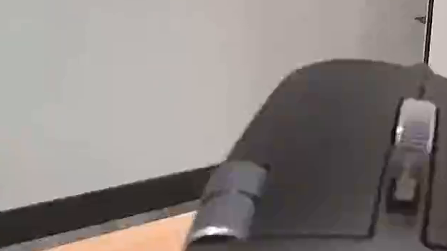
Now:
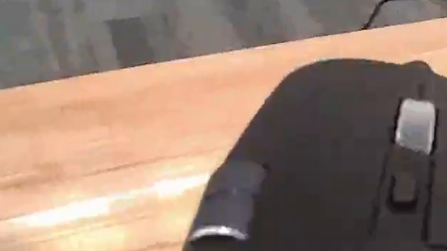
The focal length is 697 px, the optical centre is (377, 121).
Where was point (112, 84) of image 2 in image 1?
[111, 242]
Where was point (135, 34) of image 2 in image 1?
out of view
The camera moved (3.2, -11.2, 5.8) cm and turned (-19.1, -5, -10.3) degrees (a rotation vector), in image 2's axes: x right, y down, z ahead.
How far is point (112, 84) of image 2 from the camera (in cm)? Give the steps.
Match in image 1: (111, 242)
Lens distortion: too large to triangulate
Estimated depth ≈ 60.2 cm
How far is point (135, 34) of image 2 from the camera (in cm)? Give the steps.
Match in image 1: out of view, so can't triangulate
Estimated depth ≈ 181.0 cm
